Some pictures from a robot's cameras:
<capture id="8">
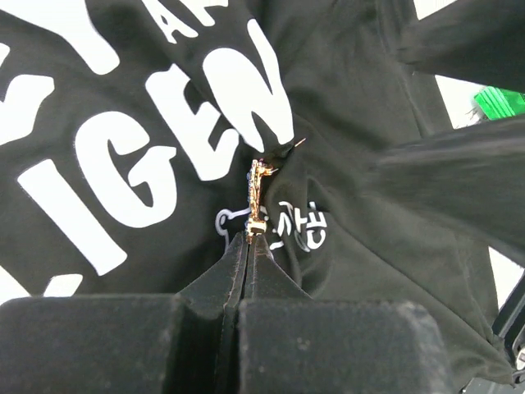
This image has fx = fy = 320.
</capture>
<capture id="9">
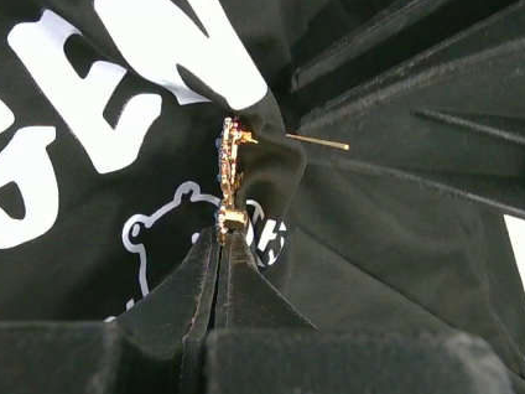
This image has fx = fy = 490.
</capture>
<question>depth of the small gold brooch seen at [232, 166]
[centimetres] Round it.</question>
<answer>~13 centimeters</answer>
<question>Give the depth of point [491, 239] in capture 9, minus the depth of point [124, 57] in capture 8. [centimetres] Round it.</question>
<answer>18 centimeters</answer>
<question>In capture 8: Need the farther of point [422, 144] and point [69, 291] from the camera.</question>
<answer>Point [69, 291]</answer>
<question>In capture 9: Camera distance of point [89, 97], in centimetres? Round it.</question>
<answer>~13 centimeters</answer>
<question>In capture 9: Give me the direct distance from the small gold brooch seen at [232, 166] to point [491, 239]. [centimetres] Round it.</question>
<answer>~21 centimeters</answer>
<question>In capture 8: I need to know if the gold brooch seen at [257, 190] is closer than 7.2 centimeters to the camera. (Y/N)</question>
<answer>N</answer>
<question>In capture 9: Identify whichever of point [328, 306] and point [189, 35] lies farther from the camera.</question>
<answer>Point [328, 306]</answer>
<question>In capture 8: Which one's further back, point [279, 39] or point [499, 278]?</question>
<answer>Point [499, 278]</answer>
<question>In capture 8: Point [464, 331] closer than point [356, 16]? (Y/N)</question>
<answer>N</answer>
